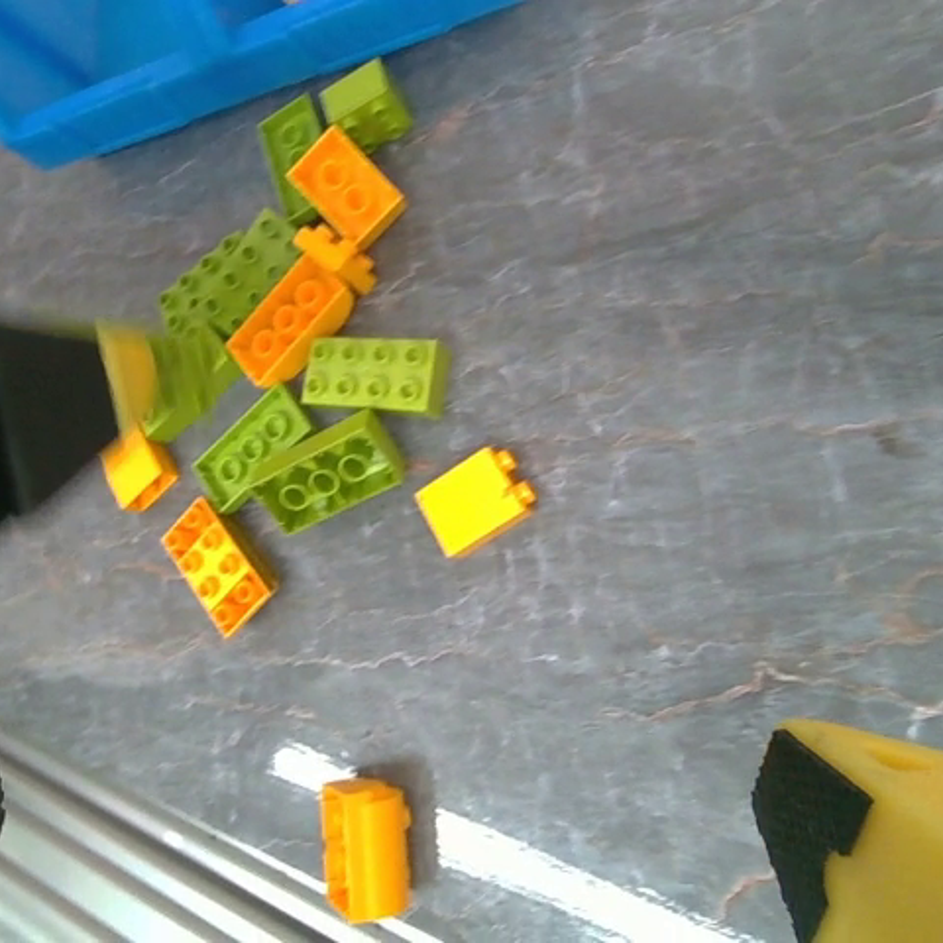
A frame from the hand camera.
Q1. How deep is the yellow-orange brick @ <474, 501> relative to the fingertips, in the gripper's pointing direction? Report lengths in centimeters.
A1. The yellow-orange brick @ <474, 501> is 21.2 centimeters ahead.

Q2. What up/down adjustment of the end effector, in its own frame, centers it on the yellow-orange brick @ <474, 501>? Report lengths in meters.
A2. Move 0.081 meters down.

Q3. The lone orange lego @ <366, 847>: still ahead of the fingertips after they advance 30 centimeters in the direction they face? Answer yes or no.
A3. No.

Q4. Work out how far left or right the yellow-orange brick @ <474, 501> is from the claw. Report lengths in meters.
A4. About 0.041 meters to the right, I think.

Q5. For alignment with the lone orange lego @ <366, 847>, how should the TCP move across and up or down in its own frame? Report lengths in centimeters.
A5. Shift 0.3 centimeters to the left and 19.5 centimeters down.

